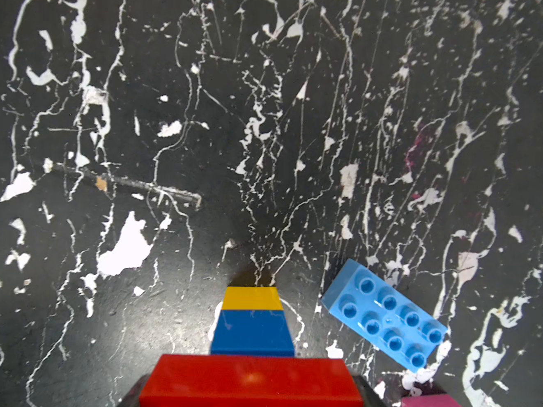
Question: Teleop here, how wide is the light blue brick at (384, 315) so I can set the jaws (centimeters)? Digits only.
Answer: 3.1

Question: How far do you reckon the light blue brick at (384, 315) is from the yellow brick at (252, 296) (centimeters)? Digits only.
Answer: 7.7

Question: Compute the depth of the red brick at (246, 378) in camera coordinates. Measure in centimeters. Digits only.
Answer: 8.5

